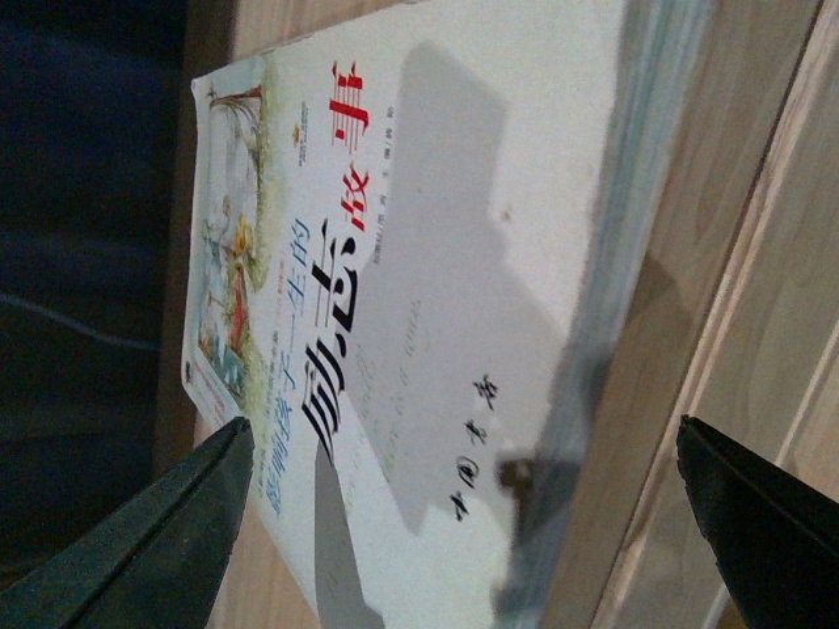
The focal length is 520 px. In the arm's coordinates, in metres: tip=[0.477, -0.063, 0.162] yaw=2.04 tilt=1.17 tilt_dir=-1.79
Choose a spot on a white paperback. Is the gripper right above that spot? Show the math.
White paperback: at (433, 329)
Spot straight below the gripper: (460, 437)
Offset right in the picture ≈ 0.008 m (as if seen from straight overhead; perspective puts the point's pixel left of the landing spot)
Offset up in the picture ≈ 0.021 m
Picture right, in the arm's axes = (cos(yaw), sin(yaw)) = (cos(2.04), sin(2.04)) = (-0.452, 0.892)
Picture up, in the arm's axes = (-sin(yaw), cos(yaw)) = (-0.892, -0.452)
Move = offset right × picture right + offset up × picture up = 0.008 × (-0.452, 0.892) + 0.021 × (-0.892, -0.452) = (-0.022, -0.002) m
Target = tip + move = (0.477, -0.063) + (-0.022, -0.002) = (0.455, -0.065) m
Distance to move = √((-0.022)² + (-0.002)²) = 0.022 m
Lined up (within 0.02 m)? 0.022 ≥ 0.02, so no
